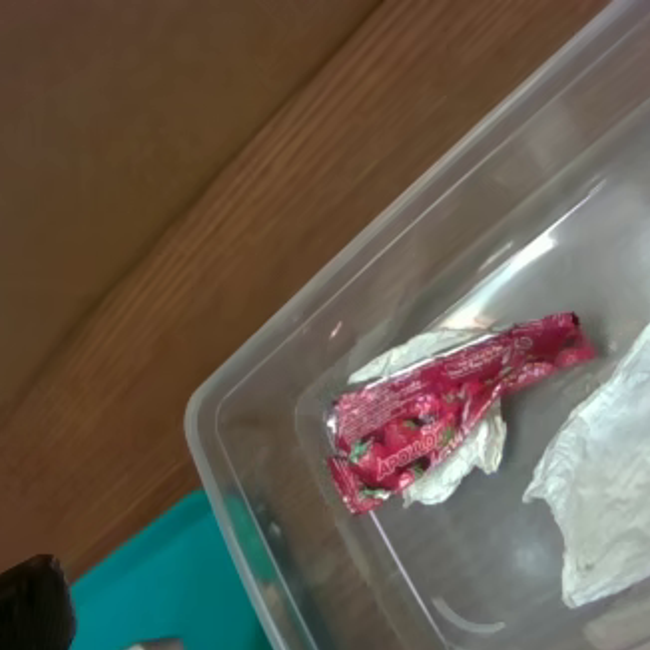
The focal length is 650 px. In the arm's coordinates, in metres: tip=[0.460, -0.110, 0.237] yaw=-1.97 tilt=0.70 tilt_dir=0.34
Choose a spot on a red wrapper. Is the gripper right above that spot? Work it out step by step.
Red wrapper: at (407, 417)
Spot straight below the gripper: (628, 465)
Gap right in the image ≈ -0.097 m
Gap up in the image ≈ 0.020 m
Image right, in the arm's axes = (cos(yaw), sin(yaw)) = (cos(-1.97), sin(-1.97)) = (-0.389, -0.921)
Image up, in the arm's axes = (-sin(yaw), cos(yaw)) = (0.921, -0.389)
Move = gap right × image right + gap up × image up = -0.097 × (-0.389, -0.921) + 0.020 × (0.921, -0.389) = (0.056, 0.082) m
Target = tip + move = (0.460, -0.110) + (0.056, 0.082) = (0.516, -0.028) m
Length of the move = √(0.056² + 0.082²) = 0.099 m
Lined up (within 0.02 m)? 0.099 ≥ 0.02, so no
